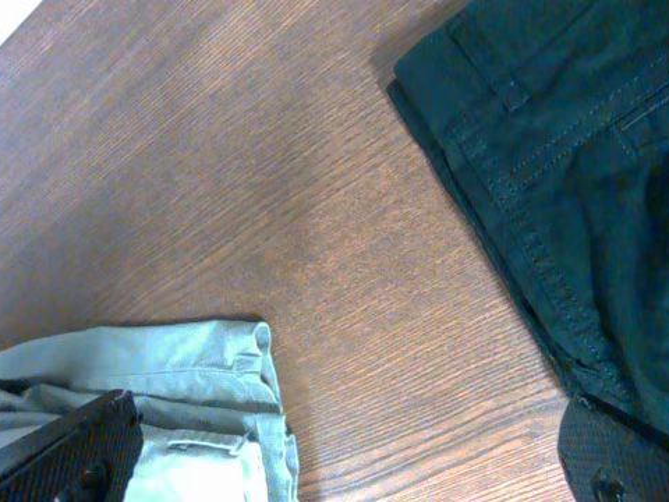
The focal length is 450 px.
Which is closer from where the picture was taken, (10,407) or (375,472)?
(375,472)

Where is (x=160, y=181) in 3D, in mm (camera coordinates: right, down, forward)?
(-122, -49, 323)

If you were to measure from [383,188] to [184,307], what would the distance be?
16.3cm

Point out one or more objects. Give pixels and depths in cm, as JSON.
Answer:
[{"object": "black garment", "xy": [633, 183], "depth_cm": 20.1}]

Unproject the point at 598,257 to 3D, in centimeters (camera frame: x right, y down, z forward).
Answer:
(12.4, 0.3, 20.6)

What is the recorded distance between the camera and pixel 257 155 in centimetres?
29.2

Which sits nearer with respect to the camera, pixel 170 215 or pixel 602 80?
pixel 602 80

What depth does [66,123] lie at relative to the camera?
1.158 feet

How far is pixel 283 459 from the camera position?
11.17 inches

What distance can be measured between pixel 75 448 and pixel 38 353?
1.125 ft

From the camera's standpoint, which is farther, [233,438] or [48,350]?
[48,350]

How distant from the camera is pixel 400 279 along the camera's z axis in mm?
260

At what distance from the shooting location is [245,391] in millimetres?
296

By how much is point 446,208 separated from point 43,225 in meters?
0.31

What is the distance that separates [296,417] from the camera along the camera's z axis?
0.29 metres

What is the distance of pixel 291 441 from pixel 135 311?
0.15 m

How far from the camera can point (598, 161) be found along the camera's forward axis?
20.6cm

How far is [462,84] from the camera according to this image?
225 mm
